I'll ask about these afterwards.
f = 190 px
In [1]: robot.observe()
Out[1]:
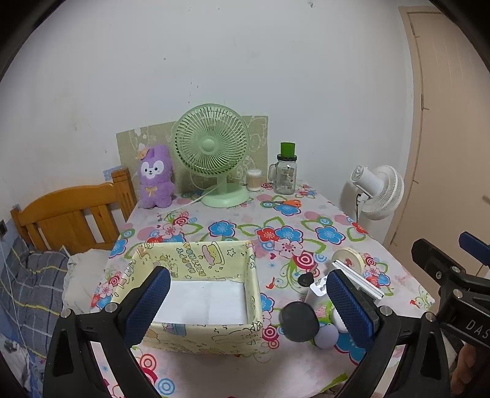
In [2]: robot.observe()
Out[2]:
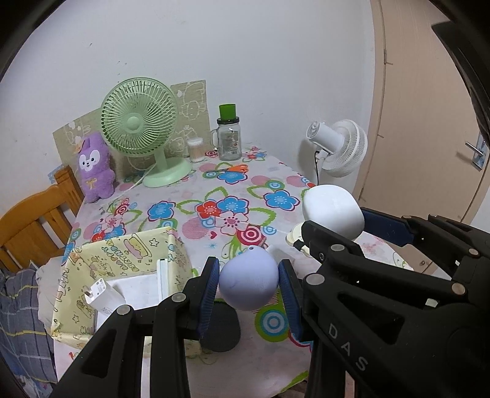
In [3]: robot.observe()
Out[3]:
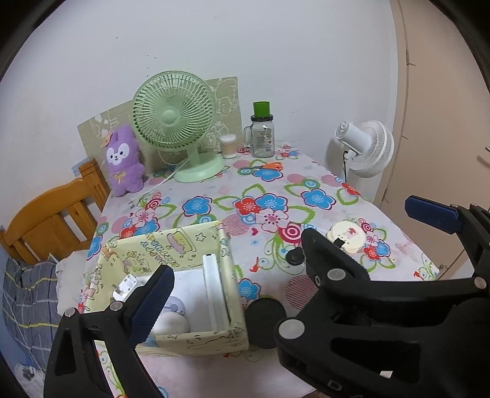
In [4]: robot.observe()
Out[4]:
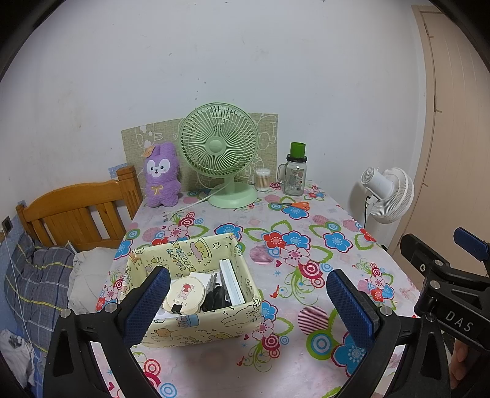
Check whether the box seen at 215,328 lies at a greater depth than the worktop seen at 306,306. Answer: No
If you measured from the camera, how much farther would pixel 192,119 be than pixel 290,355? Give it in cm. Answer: Approximately 20 cm
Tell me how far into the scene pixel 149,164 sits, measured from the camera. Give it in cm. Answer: Approximately 58 cm
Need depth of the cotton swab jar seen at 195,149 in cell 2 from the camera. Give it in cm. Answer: Approximately 60 cm
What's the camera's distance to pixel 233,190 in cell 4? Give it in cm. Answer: Approximately 64 cm
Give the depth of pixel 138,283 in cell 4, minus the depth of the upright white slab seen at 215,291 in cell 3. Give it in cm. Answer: 5 cm
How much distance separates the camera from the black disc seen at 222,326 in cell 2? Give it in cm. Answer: Approximately 21 cm
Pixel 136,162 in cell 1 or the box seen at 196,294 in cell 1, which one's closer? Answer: The box seen at 196,294 in cell 1
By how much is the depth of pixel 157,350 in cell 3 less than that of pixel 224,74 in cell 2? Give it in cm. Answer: 40 cm
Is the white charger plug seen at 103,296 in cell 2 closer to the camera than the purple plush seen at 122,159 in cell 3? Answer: Yes
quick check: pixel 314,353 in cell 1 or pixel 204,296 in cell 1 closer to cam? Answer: Pixel 314,353 in cell 1
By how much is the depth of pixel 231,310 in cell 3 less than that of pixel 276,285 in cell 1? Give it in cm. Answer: 18 cm
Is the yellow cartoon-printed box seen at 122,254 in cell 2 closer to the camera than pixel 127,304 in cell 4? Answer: No
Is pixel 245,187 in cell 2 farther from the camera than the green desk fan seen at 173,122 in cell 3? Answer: Yes
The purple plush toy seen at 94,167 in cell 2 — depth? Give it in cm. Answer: Approximately 43 cm
